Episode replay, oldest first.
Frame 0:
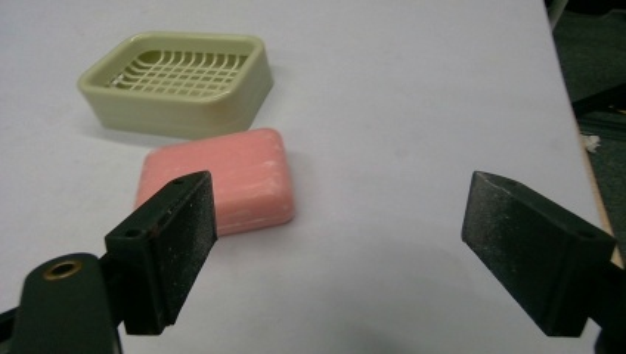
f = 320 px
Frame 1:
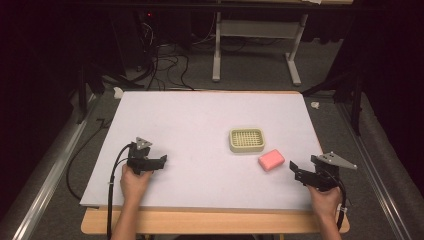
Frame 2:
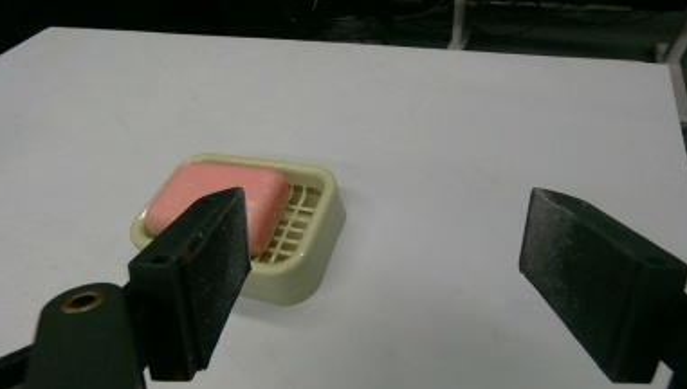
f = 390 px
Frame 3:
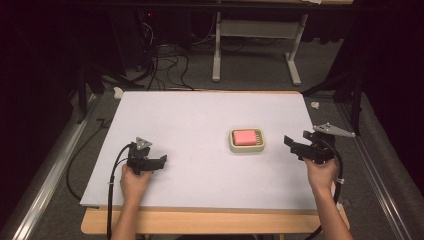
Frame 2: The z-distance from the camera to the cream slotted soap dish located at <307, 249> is 21.8cm.
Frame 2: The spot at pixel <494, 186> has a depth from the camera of 26.8cm.
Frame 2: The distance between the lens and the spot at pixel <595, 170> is 26.5cm.
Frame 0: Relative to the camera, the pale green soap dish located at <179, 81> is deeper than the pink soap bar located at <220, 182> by 8.5cm.
